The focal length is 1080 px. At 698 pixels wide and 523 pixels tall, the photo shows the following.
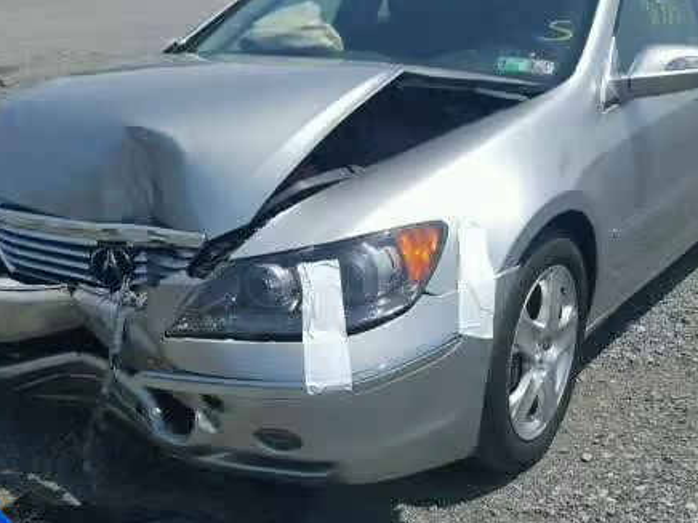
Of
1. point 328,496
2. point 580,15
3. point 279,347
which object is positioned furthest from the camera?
point 580,15

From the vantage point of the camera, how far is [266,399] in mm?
2723

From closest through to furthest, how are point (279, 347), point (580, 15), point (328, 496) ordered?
point (279, 347)
point (328, 496)
point (580, 15)

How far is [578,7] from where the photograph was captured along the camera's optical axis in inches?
157

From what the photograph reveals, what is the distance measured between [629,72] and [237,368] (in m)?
1.89

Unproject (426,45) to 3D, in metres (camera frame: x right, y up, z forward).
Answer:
(0.30, 0.83, 4.13)

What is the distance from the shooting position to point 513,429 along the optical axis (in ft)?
10.7

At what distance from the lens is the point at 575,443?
3.61m

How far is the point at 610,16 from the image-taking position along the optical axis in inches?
156

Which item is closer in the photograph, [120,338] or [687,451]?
[120,338]

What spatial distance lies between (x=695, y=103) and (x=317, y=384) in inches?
94.4

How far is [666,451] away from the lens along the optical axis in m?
3.56

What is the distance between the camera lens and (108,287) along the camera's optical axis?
9.68ft

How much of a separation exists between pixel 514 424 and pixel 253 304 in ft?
3.22

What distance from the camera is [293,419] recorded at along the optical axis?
9.01 ft

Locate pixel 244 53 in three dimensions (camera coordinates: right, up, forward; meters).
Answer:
(-0.43, 0.85, 4.38)

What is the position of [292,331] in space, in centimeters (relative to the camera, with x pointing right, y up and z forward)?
(-14, -18, 273)

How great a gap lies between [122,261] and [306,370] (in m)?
0.63

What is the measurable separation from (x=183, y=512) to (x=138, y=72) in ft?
5.05

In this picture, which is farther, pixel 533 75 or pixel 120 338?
pixel 533 75

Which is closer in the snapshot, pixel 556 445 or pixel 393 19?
pixel 556 445

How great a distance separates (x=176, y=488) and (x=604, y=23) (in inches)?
87.3

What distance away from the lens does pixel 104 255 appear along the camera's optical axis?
2982 mm
